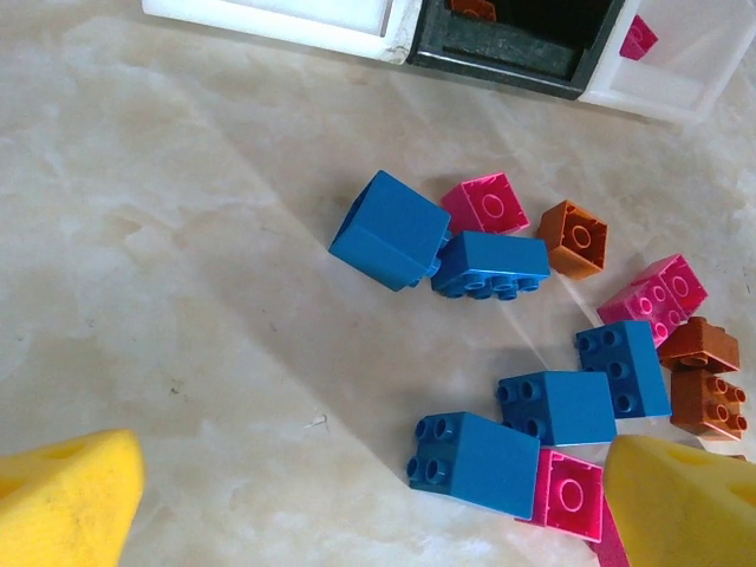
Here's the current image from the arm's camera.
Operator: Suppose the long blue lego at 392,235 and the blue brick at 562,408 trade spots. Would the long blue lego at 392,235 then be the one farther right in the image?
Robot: yes
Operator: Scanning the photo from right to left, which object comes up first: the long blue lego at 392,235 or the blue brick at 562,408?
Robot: the blue brick
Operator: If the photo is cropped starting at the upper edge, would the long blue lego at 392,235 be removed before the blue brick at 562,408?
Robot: yes
